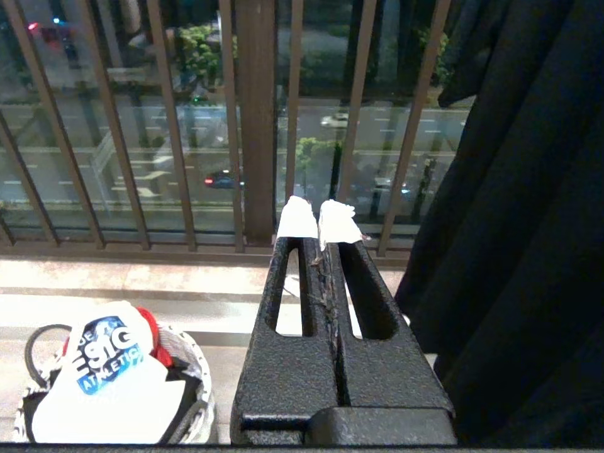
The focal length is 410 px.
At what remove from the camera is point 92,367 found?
733 millimetres

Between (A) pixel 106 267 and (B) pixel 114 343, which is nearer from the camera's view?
(B) pixel 114 343

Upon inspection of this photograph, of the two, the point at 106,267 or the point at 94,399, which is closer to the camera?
the point at 94,399

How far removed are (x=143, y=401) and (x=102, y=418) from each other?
0.071m

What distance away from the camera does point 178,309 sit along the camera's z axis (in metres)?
1.181

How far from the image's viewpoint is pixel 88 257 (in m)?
1.120

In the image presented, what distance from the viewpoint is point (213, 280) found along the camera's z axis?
109.4 cm

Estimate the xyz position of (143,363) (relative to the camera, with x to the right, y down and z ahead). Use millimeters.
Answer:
(-302, 262, 762)

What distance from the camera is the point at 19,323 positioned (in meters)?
1.240

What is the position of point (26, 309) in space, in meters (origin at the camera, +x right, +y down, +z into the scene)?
(-0.849, 0.254, 1.208)

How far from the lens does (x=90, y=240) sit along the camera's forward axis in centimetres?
113.7

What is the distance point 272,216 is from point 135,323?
0.433 m

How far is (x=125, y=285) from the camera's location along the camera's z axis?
1.079 metres

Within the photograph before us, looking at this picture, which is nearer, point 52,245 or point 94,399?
point 94,399

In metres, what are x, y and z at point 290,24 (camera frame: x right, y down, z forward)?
(-0.021, -0.384, 0.775)

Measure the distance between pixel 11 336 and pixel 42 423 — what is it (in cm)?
68.2

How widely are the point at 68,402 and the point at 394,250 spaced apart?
82.8cm

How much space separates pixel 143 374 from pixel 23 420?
229 millimetres

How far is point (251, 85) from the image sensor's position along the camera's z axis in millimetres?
825

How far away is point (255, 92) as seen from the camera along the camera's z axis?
32.90 inches
